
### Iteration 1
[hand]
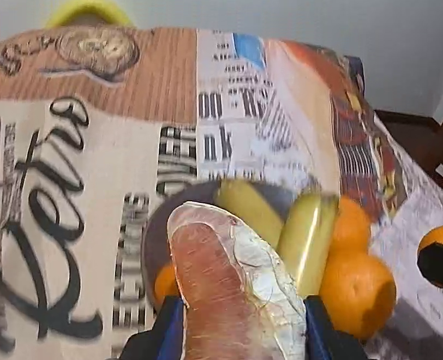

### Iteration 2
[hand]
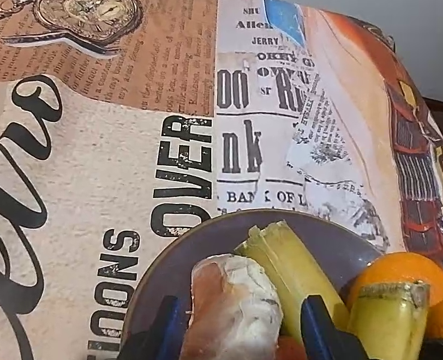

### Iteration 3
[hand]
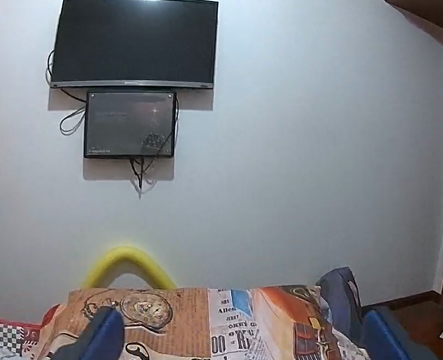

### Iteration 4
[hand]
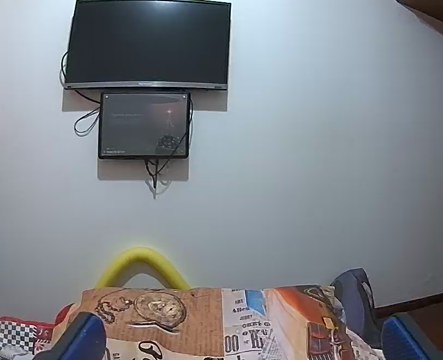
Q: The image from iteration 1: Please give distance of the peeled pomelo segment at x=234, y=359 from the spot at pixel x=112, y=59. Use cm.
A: 44.9 centimetres
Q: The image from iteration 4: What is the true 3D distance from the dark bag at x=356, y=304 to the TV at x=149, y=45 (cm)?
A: 156.3 centimetres
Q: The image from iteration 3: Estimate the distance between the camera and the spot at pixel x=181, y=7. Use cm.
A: 139.5 centimetres
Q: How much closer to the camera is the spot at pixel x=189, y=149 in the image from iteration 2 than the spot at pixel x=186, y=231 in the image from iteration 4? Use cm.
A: 128.2 centimetres
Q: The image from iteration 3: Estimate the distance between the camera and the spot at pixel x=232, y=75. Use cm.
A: 154.4 centimetres
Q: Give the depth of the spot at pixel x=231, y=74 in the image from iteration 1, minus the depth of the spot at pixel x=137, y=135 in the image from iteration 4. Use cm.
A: -91.0 centimetres
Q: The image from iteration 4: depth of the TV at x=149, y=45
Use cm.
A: 137.9 centimetres
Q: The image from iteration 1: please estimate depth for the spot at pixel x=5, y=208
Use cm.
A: 24.5 centimetres
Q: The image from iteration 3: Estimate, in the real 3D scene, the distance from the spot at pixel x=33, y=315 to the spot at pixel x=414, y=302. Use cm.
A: 240.4 centimetres
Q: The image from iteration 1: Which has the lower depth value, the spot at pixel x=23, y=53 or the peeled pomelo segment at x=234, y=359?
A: the peeled pomelo segment at x=234, y=359
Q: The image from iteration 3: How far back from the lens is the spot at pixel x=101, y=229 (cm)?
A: 145.1 centimetres
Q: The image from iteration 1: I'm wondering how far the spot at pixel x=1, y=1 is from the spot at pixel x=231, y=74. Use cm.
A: 102.7 centimetres
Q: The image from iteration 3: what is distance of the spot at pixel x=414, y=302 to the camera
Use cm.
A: 197.9 centimetres
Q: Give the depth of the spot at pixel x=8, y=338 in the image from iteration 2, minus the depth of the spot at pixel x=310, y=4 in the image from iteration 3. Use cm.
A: -147.7 centimetres
